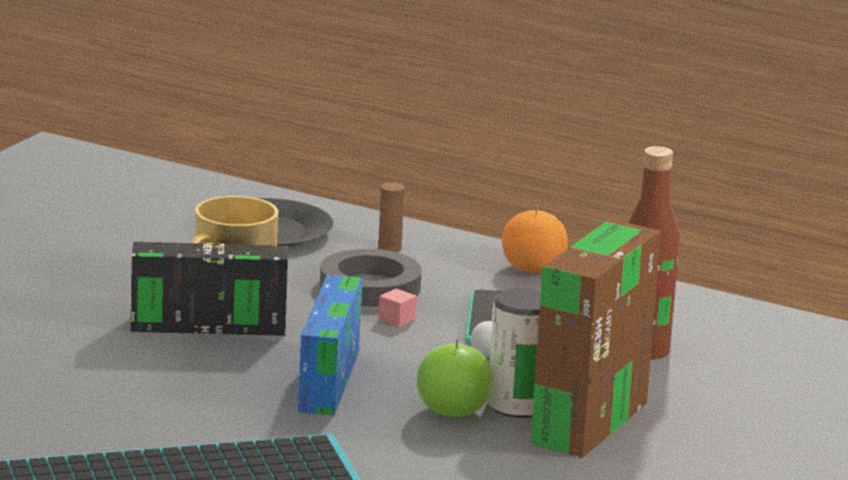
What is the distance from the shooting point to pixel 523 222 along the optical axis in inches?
140.20

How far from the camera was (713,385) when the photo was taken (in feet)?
10.88

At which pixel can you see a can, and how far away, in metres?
(514, 351), 3.186 metres

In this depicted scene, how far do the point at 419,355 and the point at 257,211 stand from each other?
0.900 feet

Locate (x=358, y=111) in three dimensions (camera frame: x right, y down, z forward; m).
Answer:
(-0.139, -0.272, 6.545)

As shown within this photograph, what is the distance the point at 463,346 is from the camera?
10.500 ft

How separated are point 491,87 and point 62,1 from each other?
3.599ft

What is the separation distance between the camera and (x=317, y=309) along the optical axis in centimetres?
323.4

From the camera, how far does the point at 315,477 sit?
9.923 ft

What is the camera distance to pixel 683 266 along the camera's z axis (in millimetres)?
5810

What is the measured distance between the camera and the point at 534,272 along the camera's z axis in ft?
11.73

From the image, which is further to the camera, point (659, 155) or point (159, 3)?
point (159, 3)

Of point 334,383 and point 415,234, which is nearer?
point 334,383

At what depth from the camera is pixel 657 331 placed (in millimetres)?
3362

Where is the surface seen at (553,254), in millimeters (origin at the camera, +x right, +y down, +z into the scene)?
(149, 17, 3559)

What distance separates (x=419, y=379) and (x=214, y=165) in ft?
10.00

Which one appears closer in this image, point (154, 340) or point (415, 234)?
point (154, 340)

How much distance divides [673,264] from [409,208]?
2.70m
